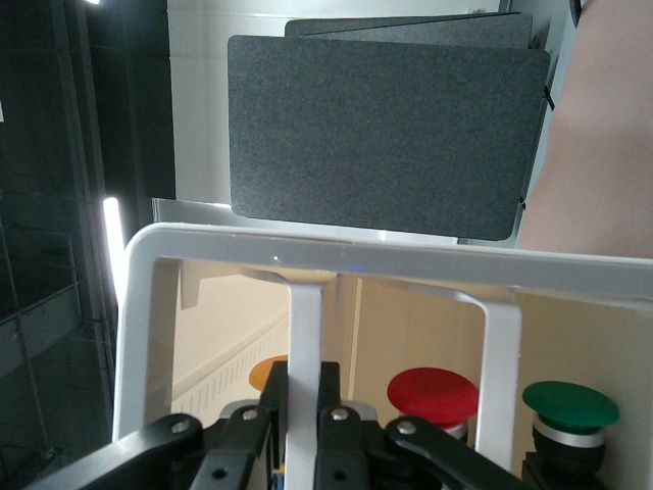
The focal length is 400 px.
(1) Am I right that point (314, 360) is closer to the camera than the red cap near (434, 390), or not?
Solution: yes
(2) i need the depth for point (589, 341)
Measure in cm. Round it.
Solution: About 19 cm from the camera.
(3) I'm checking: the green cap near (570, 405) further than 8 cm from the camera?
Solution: yes
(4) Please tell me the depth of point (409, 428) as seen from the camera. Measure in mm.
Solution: About 110 mm.
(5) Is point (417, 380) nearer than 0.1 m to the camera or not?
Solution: no
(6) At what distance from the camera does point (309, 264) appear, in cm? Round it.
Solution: Roughly 14 cm from the viewpoint.
